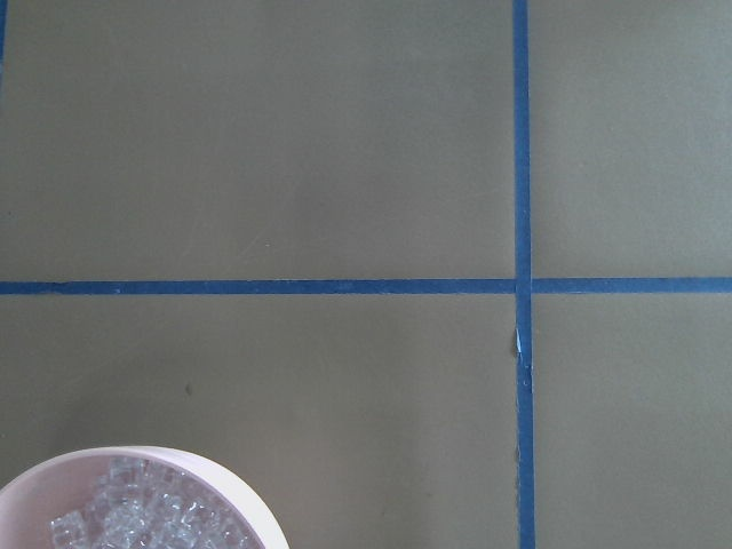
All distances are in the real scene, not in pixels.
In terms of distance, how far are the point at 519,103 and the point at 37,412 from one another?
16.26 inches

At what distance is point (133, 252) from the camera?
1.279 ft

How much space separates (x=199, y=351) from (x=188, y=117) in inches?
6.83

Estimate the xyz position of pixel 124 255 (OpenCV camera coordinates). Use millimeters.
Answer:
(-180, -13, 391)

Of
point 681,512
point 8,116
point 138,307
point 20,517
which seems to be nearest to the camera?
point 20,517

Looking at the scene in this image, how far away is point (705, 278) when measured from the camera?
1.127ft

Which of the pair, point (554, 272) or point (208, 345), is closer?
point (554, 272)

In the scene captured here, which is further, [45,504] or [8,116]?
[8,116]

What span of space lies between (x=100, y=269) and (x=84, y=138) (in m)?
0.101

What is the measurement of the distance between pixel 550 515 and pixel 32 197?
0.436m

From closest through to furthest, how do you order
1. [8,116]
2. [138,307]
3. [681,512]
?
[681,512]
[138,307]
[8,116]

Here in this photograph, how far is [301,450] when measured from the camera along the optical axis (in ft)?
1.195

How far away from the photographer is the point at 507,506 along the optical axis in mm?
346

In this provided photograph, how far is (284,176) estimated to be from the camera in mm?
381

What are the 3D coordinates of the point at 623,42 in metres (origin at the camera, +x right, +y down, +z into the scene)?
(0.175, -0.157, 0.361)

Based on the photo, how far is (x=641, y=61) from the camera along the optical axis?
35.9 cm

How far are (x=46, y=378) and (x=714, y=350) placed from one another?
18.27 inches

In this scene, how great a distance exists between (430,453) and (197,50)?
0.337 meters

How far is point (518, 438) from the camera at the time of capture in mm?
348

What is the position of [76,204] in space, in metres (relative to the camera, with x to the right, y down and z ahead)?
(-0.220, -0.052, 0.398)

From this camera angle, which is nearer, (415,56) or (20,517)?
(20,517)

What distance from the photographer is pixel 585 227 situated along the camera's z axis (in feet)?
1.163

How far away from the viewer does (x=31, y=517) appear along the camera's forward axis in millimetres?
320
